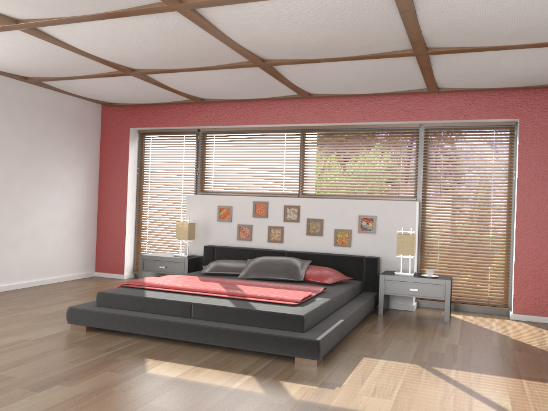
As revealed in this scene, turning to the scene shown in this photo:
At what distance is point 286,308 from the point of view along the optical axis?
3.94m

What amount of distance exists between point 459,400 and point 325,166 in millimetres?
3781

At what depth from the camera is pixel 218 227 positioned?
21.5 feet

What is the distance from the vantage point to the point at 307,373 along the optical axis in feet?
11.1

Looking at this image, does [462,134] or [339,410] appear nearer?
[339,410]

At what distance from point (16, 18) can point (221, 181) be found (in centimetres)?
345

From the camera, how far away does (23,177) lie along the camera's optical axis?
612cm

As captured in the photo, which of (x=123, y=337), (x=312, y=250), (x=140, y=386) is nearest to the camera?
(x=140, y=386)

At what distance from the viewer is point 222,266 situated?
566cm

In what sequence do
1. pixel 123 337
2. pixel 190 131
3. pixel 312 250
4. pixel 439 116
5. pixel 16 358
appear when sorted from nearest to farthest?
1. pixel 16 358
2. pixel 123 337
3. pixel 439 116
4. pixel 312 250
5. pixel 190 131

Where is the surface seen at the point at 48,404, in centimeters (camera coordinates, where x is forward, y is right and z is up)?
(272, -119, -105)

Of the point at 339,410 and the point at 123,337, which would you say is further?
the point at 123,337

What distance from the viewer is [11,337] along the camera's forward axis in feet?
13.0

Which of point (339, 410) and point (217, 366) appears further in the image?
point (217, 366)

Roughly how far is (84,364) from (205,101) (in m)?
3.83

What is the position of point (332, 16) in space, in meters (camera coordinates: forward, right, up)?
(3.36, 0.38, 1.24)

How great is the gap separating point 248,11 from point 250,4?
10cm

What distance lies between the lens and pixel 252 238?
6365 mm

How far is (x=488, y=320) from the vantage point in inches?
209

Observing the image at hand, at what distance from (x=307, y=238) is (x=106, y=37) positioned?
3.21m

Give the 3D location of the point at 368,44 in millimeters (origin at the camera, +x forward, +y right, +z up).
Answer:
(3930, 723, 1227)

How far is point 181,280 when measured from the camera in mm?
4811

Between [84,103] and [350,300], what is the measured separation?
4.50m
